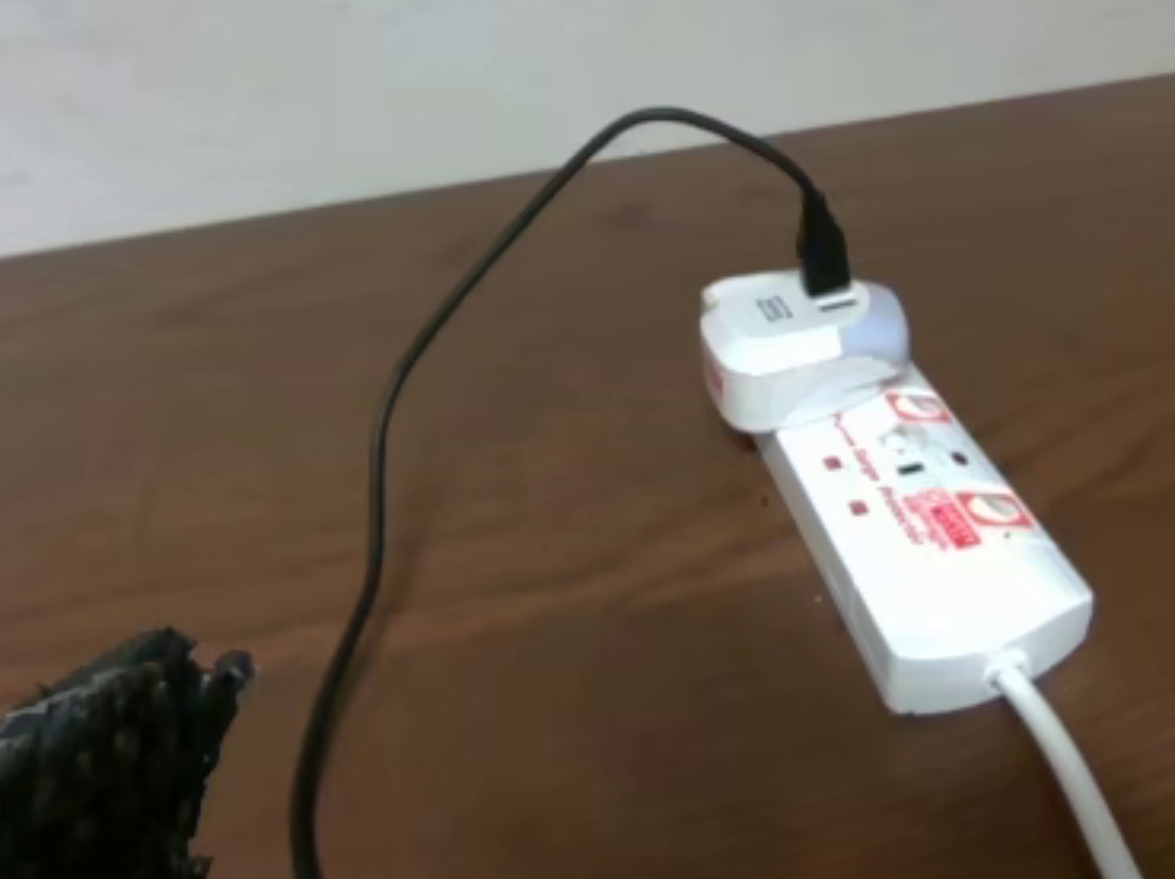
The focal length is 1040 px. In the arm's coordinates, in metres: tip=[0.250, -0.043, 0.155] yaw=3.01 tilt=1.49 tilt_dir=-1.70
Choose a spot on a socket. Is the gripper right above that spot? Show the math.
Socket: at (925, 530)
Where the gripper would land: below the picture
Offset right in the picture ~ 0.063 m
Offset up in the picture ~ 0.168 m
Picture right, in the arm's axes = (cos(yaw), sin(yaw)) = (cos(3.01), sin(3.01)) = (-0.991, 0.131)
Picture up, in the arm's axes = (-sin(yaw), cos(yaw)) = (-0.131, -0.991)
Move = offset right * picture right + offset up * picture up = 0.063 * (-0.991, 0.131) + 0.168 * (-0.131, -0.991) = (-0.084, -0.158) m
Target = tip + move = (0.250, -0.043) + (-0.084, -0.158) = (0.166, -0.201) m
Length of the move = sqrt((-0.084)**2 + (-0.158)**2) = 0.179 m
Lined up (within 0.02 m)? 0.179 >= 0.02, so no
